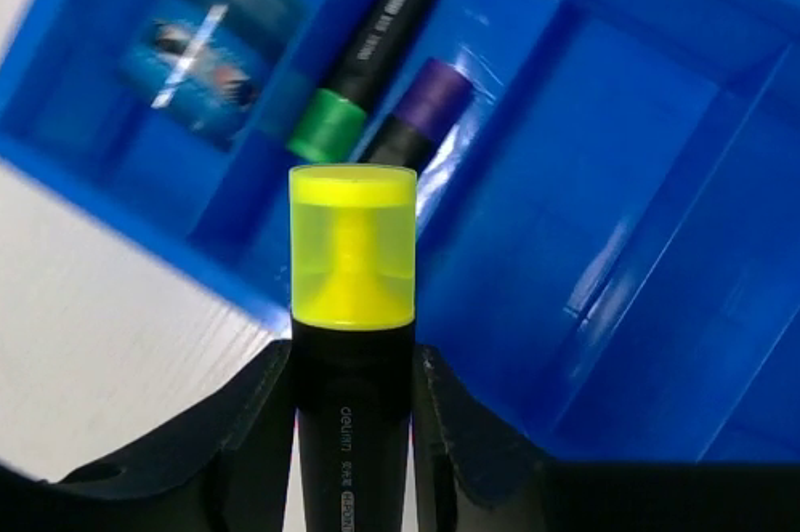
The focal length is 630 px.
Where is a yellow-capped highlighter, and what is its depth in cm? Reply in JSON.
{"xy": [351, 212], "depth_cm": 12.2}
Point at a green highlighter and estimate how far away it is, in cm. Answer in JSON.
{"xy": [331, 127], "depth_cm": 29.0}
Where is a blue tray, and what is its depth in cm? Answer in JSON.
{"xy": [662, 196], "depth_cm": 27.7}
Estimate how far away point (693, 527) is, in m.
0.03
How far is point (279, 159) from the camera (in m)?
0.30
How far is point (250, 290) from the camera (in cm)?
23.4
